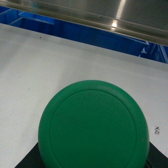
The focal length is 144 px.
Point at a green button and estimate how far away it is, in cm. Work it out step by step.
Pixel: (94, 126)
Edge pixels: (39, 124), (146, 124)
Size in the image = 146 − 39 = 107 px
Physical size ≈ 5.0 cm
Depth = focal length × physical size ÷ size in the image = 144 × 5.0 ÷ 107 = 6.7 cm
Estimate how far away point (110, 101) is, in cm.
6.7
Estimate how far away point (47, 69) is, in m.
0.372
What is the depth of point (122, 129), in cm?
6.4
